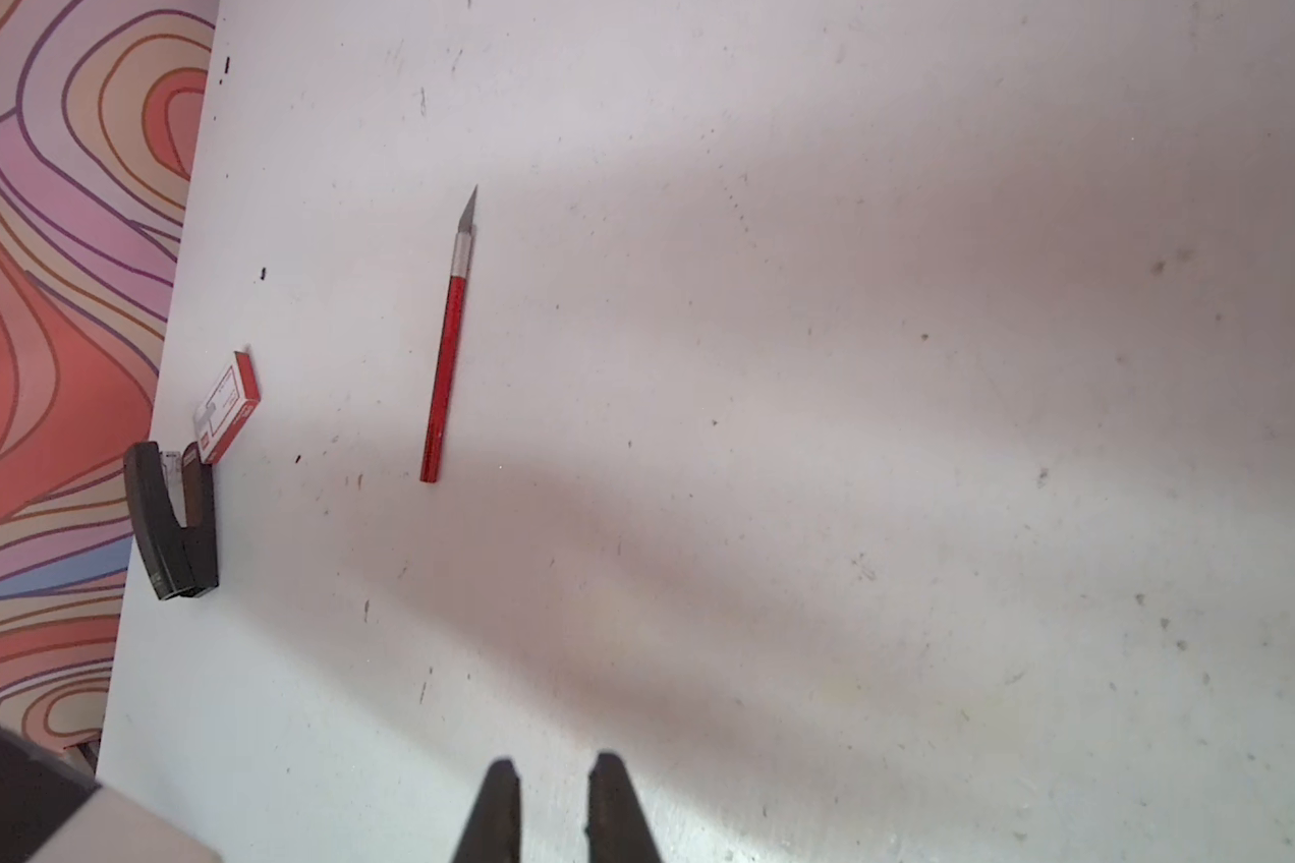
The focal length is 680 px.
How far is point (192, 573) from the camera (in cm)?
45.2
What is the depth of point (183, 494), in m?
0.476
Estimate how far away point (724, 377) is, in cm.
24.7
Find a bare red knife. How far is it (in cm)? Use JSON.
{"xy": [463, 242], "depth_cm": 34.0}
